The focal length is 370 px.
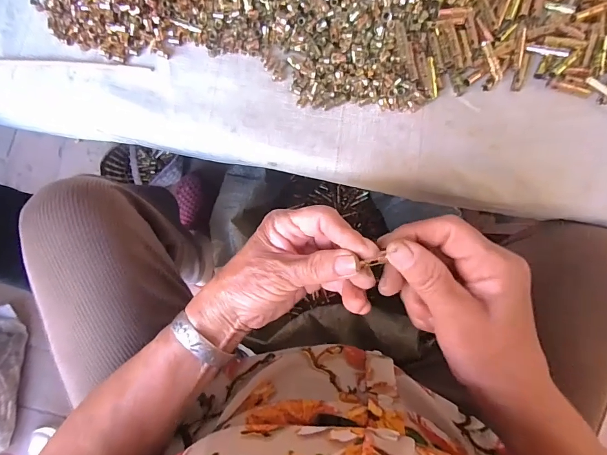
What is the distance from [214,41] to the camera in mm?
376

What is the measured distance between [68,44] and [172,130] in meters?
0.142

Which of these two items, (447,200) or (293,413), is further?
(447,200)

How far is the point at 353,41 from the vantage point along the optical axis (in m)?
0.382

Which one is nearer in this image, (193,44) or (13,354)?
(193,44)

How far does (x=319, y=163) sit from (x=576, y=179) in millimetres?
240

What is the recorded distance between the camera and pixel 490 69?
381 millimetres

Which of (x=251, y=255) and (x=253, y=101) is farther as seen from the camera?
(x=253, y=101)

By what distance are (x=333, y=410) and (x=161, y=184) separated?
56.9cm

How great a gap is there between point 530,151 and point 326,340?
0.973 ft

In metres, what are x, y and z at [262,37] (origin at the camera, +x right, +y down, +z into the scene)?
(-0.043, -0.193, 0.379)

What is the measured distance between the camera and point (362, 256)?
24.2cm

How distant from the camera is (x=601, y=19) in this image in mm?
390

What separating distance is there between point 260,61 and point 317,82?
63mm

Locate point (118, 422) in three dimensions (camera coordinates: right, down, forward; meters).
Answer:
(-0.134, 0.141, 0.261)

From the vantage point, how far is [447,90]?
0.384 meters

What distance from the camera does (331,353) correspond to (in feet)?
1.249

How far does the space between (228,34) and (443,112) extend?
22.9 cm

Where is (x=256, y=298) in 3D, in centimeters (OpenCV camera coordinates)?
(-3.5, 5.1, 26.9)

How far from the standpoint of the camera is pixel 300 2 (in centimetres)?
37.9

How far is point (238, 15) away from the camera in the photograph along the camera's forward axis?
37.4 centimetres

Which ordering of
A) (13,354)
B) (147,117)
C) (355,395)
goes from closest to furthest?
(355,395), (147,117), (13,354)

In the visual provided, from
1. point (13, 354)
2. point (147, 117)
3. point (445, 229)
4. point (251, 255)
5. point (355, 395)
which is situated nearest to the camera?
point (445, 229)
